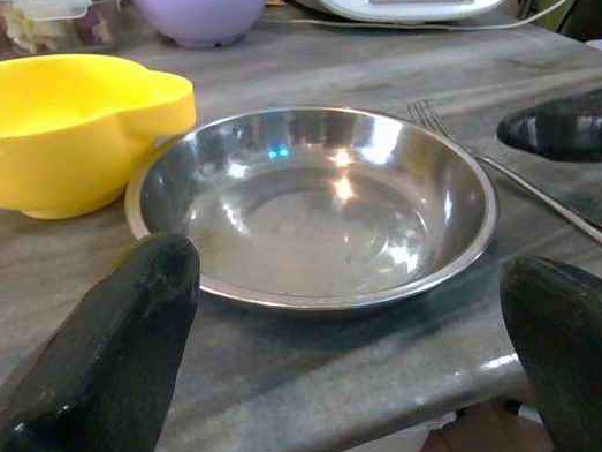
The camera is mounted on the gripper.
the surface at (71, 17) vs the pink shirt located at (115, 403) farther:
no pink shirt in view
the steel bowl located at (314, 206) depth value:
24.0 centimetres
